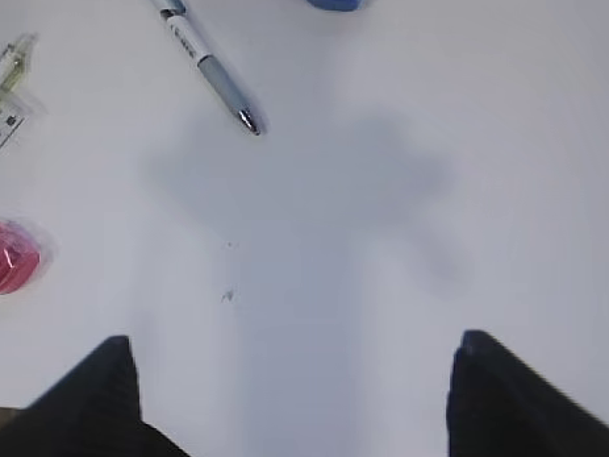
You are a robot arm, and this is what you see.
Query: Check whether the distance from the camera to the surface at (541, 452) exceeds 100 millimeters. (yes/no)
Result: No.
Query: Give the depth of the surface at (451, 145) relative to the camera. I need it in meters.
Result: 0.364 meters.
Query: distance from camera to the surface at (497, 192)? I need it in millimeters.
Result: 359 millimeters.
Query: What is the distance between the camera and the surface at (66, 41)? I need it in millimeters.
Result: 402 millimeters.
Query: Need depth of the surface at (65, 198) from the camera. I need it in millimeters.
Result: 394 millimeters.
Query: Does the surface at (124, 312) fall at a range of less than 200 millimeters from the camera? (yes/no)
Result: No.
